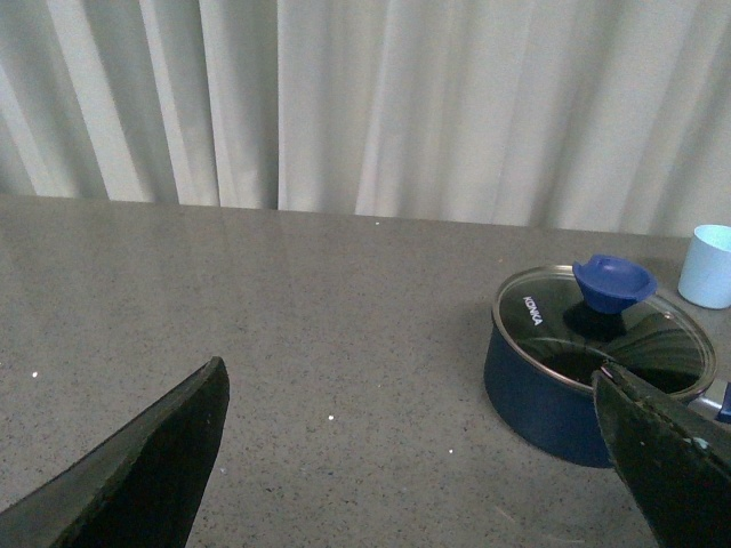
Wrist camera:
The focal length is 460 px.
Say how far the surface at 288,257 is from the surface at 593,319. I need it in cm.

approx 39.7 cm

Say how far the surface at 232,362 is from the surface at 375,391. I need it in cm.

approx 14.5 cm

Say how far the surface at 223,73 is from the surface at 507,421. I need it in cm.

approx 56.5 cm

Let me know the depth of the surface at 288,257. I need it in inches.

It's about 25.0 in away.

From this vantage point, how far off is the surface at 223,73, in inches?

Approximately 24.5 in.

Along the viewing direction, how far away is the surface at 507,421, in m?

About 0.387 m from the camera.

